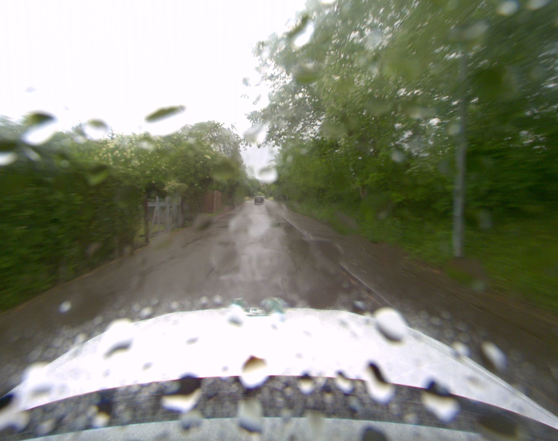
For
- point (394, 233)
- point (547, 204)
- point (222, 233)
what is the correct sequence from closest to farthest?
point (547, 204), point (394, 233), point (222, 233)

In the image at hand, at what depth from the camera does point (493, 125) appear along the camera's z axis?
5.39m

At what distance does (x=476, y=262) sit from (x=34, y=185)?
6.97m

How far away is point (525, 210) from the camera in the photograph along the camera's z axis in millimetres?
5423

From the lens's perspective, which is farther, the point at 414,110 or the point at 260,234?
the point at 260,234

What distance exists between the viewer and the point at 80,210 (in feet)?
17.4

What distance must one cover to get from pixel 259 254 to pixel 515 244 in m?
5.03

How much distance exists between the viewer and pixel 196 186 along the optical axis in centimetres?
1517

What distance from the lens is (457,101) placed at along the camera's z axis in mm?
5260

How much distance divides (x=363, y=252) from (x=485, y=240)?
8.46ft

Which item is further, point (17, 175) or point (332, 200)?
point (332, 200)

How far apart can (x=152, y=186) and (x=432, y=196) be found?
14598 mm

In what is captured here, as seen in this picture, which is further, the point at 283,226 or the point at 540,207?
the point at 283,226

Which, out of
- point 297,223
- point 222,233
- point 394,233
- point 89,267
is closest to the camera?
point 89,267

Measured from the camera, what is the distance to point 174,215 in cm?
1229

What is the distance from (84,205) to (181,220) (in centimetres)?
828

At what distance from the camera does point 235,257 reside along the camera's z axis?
7.51 m

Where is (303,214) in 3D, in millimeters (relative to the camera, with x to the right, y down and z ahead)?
(1671, -532, 22395)

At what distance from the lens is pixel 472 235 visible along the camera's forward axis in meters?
6.00

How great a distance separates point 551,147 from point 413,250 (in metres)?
3.11

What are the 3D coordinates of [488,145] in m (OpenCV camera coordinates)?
(4.08, -1.48, 6.12)

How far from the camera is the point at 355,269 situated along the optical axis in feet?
19.9

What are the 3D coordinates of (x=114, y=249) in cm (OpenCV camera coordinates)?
(-399, 68, 689)
